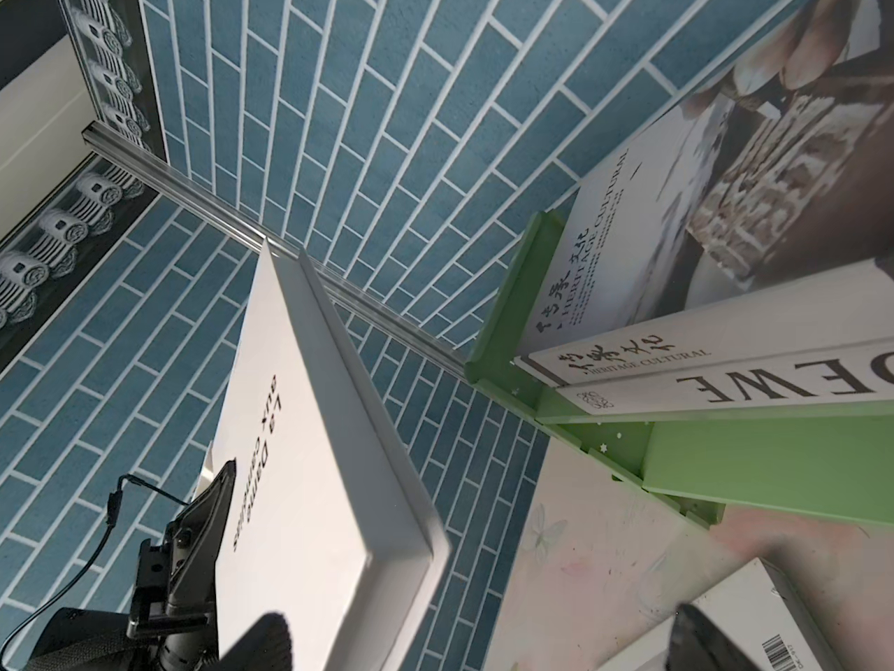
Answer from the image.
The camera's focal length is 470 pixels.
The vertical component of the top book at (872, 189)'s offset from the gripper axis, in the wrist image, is 6 cm up.
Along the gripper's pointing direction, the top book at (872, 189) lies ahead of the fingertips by 11 cm.
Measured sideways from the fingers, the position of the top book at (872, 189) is 14 cm right.
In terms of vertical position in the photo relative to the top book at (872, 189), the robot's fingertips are further down.
